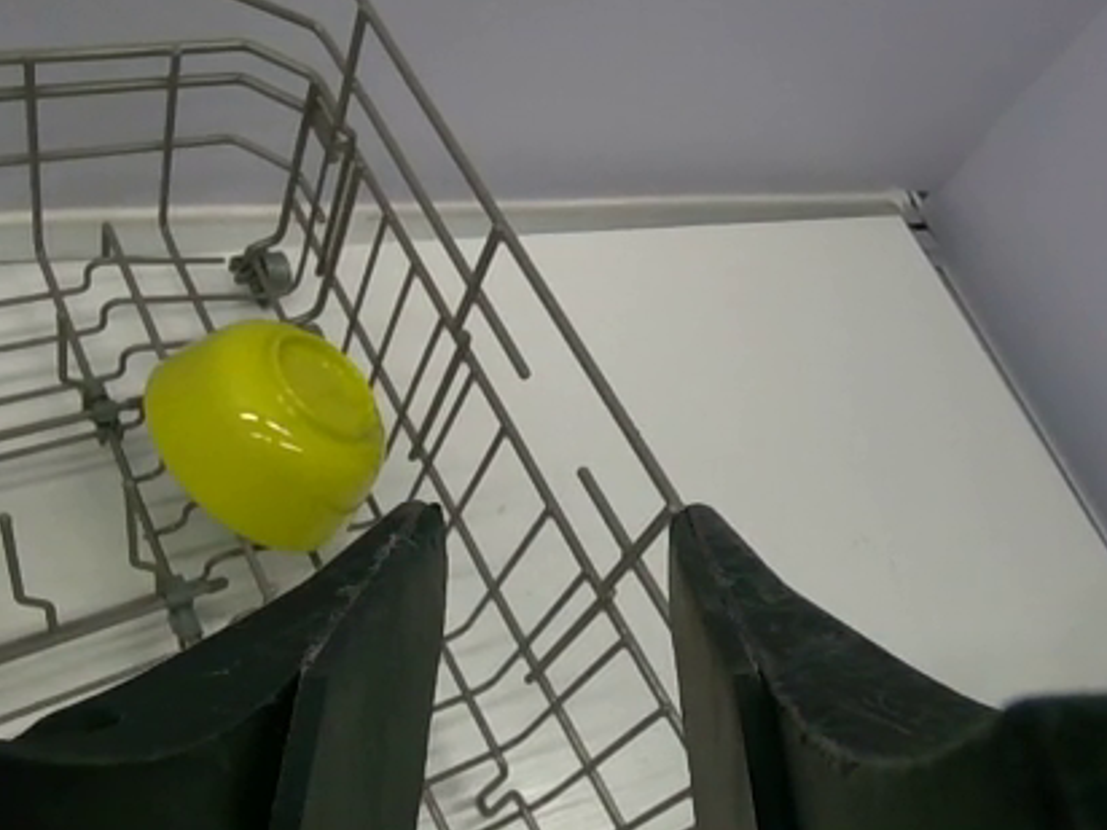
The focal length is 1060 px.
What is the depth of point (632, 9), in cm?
60.0
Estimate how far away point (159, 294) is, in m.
0.56
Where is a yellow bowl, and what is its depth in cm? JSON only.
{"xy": [261, 415], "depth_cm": 43.5}
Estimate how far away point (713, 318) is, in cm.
73.6
